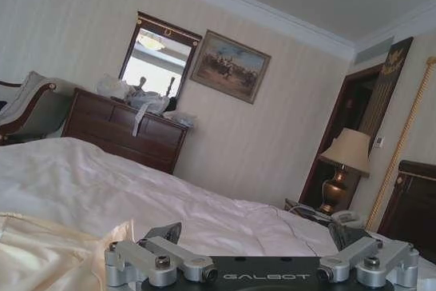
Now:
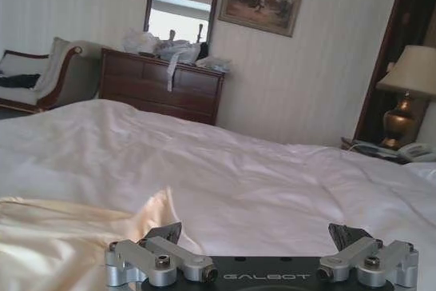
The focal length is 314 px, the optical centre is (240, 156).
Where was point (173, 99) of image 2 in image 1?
[137, 144]
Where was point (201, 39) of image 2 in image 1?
[171, 92]
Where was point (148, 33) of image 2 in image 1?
[123, 80]
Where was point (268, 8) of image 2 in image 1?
[235, 77]
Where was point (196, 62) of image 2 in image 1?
[163, 114]
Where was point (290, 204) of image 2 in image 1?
[224, 246]
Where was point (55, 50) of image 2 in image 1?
[28, 83]
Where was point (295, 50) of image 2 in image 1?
[254, 116]
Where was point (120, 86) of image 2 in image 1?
[86, 125]
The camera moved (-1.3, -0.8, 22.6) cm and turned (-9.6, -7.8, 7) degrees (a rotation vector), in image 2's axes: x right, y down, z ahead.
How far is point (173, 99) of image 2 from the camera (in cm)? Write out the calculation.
Same point in image 1: (137, 144)
Lens distortion: small
Without the rotation = (137, 144) rotated by (9.6, 7.8, -7) degrees = (177, 102)
Parallax in x = 177 − 173 = 4 px, too small to triangulate
Depth by eye ≈ 304.2 cm
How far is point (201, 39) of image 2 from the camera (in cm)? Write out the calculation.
Same point in image 1: (171, 92)
Lens distortion: small
Without the rotation = (171, 92) rotated by (9.6, 7.8, -7) degrees = (202, 44)
Parallax in y = 44 − 39 = 5 px, too small to triangulate
Depth by eye ≈ 333.7 cm
